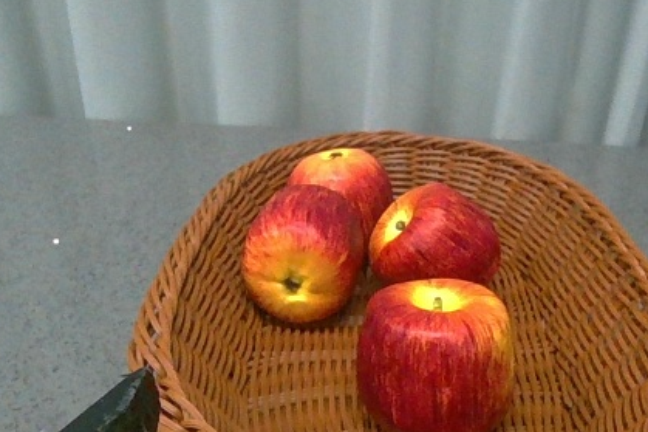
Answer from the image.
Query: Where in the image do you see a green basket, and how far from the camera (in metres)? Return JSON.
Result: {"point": null, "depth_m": null}
